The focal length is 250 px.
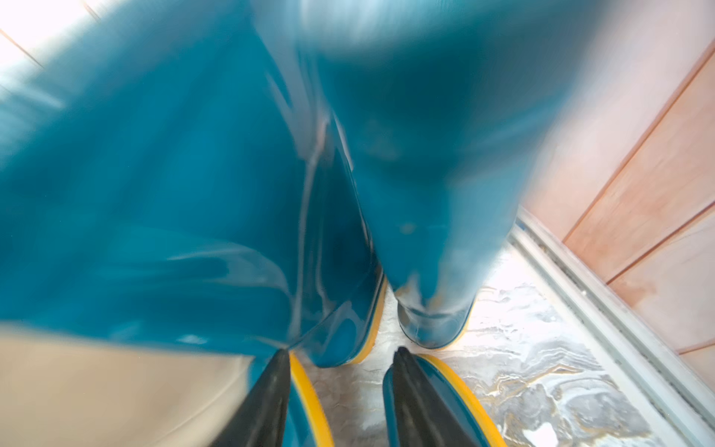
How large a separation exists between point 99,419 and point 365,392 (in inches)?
7.68

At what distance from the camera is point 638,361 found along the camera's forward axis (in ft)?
0.71

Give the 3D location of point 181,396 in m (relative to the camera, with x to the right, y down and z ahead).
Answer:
(-0.111, 0.112, 0.171)

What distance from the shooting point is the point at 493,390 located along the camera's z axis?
216 mm

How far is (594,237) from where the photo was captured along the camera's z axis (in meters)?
0.26

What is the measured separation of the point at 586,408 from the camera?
0.20 meters

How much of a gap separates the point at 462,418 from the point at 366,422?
113 mm

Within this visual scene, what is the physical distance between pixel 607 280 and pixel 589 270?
0.051 feet

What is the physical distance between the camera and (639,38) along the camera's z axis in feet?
0.57

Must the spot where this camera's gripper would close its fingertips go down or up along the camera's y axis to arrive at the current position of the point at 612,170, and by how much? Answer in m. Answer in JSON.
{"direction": "up", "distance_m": 0.091}

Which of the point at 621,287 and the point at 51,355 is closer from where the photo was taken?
the point at 51,355

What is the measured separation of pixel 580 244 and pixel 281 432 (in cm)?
34.5

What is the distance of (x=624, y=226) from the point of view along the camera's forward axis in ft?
0.75

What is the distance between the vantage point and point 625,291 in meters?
0.25

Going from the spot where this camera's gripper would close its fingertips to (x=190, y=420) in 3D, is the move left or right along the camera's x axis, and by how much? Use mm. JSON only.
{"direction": "left", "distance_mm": 114}

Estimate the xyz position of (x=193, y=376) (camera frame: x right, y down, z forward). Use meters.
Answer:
(-0.104, 0.102, 0.175)

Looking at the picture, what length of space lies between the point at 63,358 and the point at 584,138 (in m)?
0.39

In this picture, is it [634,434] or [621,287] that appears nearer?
[634,434]

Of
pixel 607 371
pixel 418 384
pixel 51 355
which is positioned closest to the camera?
pixel 418 384

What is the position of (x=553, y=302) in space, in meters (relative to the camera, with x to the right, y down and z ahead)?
(0.207, 0.075, 0.245)

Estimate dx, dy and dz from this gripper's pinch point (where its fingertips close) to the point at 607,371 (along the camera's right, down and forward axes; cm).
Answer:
(22.1, 6.7, 11.4)

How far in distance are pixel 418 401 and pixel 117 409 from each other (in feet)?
0.55

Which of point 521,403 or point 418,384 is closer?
point 418,384

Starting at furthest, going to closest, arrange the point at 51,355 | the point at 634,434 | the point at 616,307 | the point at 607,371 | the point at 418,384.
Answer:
1. the point at 616,307
2. the point at 607,371
3. the point at 634,434
4. the point at 51,355
5. the point at 418,384

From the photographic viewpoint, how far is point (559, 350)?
22.1 cm

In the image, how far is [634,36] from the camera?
0.17 metres

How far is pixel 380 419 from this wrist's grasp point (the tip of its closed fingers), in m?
0.18
